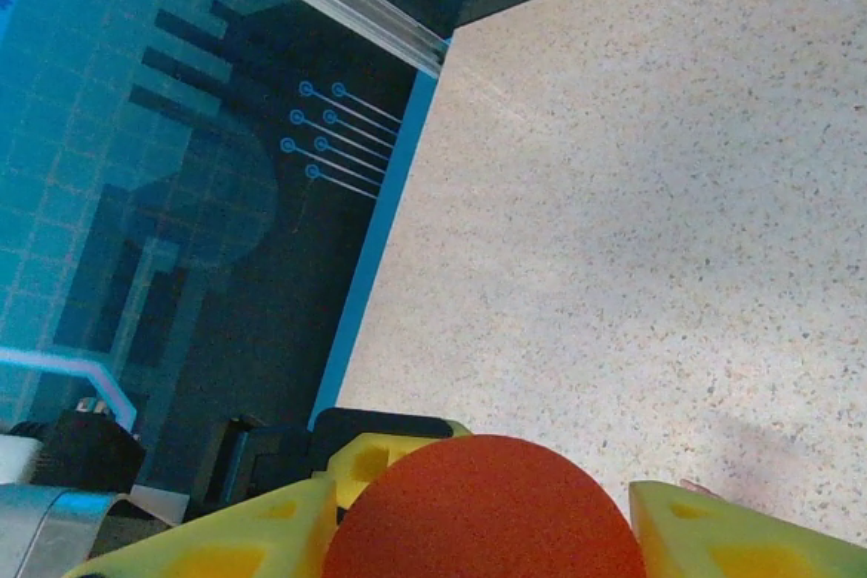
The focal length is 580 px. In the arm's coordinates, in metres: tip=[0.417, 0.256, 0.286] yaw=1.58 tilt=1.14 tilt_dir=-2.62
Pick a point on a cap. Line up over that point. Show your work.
Cap: at (480, 550)
Spot straight below the gripper: (485, 511)
Gap right in the picture ≈ 0.006 m
Gap up in the picture ≈ -0.006 m
Picture right, in the arm's axes = (cos(yaw), sin(yaw)) = (cos(1.58), sin(1.58)) = (-0.009, 1.000)
Picture up, in the arm's axes = (-sin(yaw), cos(yaw)) = (-1.000, -0.009)
Move = gap right × picture right + gap up × picture up = 0.006 × (-0.009, 1.000) + (-0.006) × (-1.000, -0.009) = (0.006, 0.006) m
Target = tip + move = (0.417, 0.256) + (0.006, 0.006) = (0.423, 0.262) m
Length of the move = √(0.006² + 0.006²) = 0.008 m
Lined up to begin with (within 0.02 m)? 0.008 < 0.02, so yes
